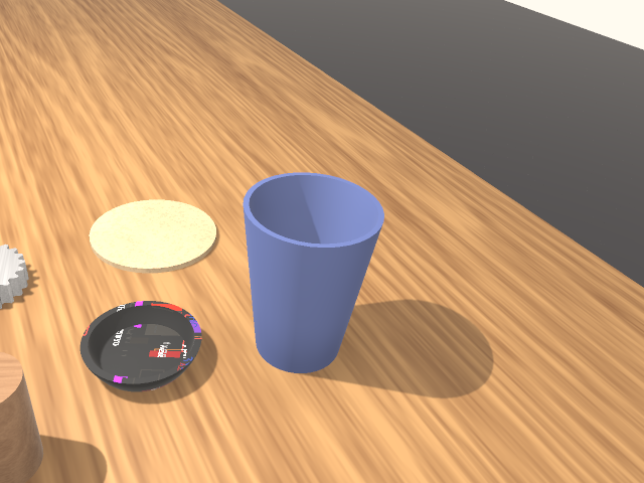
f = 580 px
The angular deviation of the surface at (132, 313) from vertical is 22 deg.
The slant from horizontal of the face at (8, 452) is 90 deg.
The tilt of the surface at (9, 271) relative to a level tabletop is 0 deg.
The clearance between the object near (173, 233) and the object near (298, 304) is 0.076 m.
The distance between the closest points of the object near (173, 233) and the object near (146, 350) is 0.046 m.
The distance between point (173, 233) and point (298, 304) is 0.167 m.
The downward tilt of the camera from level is 34 deg.
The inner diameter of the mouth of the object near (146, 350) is 0.057 m.
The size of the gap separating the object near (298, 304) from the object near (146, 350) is 0.030 m.
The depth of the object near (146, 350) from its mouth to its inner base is 0.011 m.
